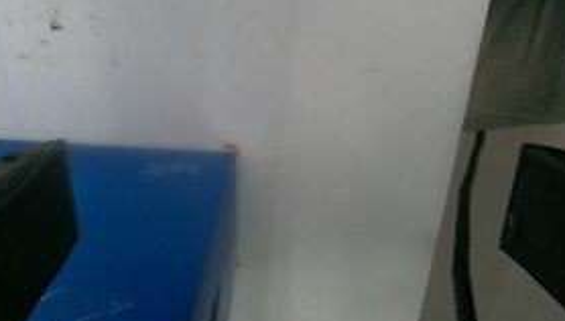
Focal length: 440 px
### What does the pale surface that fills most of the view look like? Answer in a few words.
A plain white surface with small marks

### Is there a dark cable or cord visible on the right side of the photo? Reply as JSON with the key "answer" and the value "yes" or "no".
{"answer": "yes"}

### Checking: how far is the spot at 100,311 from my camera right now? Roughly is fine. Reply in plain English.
The camera is separated from the spot at 100,311 by 16 centimetres.

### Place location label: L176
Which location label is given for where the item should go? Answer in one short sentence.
The location label given is L176.

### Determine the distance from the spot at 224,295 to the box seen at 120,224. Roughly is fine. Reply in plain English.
A straight line from the spot at 224,295 to the box seen at 120,224 would be 9 centimetres long.

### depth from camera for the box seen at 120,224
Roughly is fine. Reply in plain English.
From the look of it, the box seen at 120,224 is 21 centimetres from the camera.

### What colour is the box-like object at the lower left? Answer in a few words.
Blue

